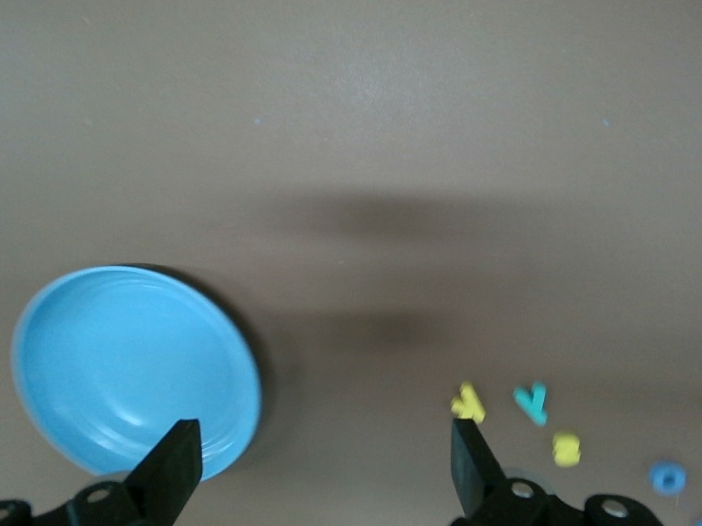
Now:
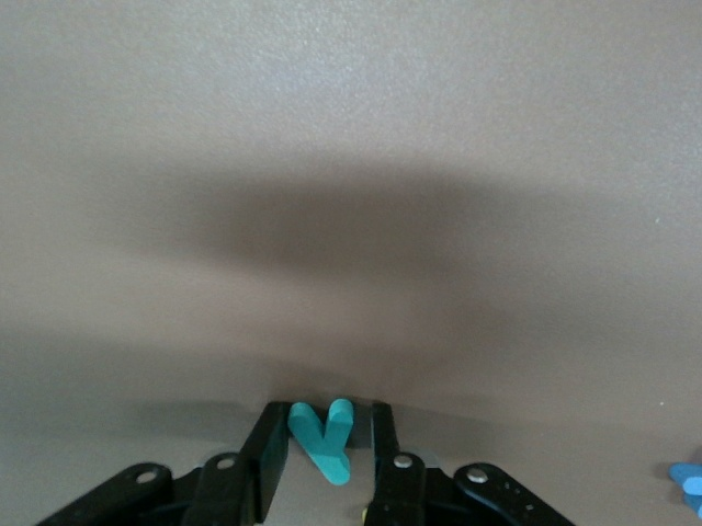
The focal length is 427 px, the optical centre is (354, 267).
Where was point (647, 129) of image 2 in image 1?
[662, 252]
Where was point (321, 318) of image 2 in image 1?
[529, 346]
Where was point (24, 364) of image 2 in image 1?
[400, 382]
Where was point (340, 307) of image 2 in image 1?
[537, 340]
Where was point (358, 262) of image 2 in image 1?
[543, 321]
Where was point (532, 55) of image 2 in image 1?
[608, 233]
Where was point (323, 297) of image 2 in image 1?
[529, 337]
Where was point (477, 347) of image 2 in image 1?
[600, 350]
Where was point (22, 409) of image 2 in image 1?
[397, 402]
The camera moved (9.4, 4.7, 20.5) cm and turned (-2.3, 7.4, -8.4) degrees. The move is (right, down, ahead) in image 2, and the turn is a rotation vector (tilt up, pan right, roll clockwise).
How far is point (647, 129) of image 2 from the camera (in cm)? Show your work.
Same point in image 1: (662, 252)
Lens distortion: small
With the camera's turn undone = (662, 252) rotated by (2.3, -7.4, 8.4) degrees = (585, 275)
Disparity in y = 275 − 129 = 146 px
Pixels from centre = 275 − 267 = 8 px
Depth = (focal length × move down − pixels from centre × move ahead) ÷ disparity = (427 × 4.7 − 8 × 20.5) ÷ 146 = (2006.9 − 164) ÷ 146 = 1842.9 ÷ 146 = 12.6 cm
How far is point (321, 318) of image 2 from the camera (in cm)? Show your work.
Same point in image 1: (529, 346)
Lens distortion: small
With the camera's turn undone = (529, 346) rotated by (2.3, -7.4, 8.4) degrees = (455, 345)
Disparity in x = 455 − 321 = 134 px
Pixels from centre = 455 − 354 = 101 px
Depth = (focal length × move right − pixels from centre × move ahead) ÷ disparity = (427 × 9.4 − 101 × 20.5) ÷ 134 = (4013.8 − 2070.5) ÷ 134 = 1943.3 ÷ 134 = 14.5 cm
